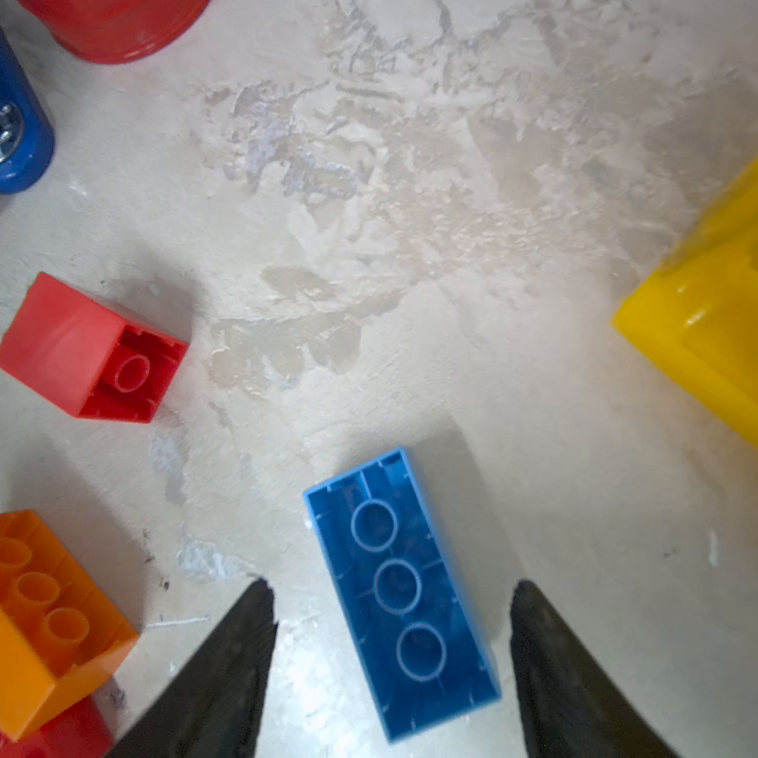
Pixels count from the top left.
the blue brick fingertip range: 1.2 inches.
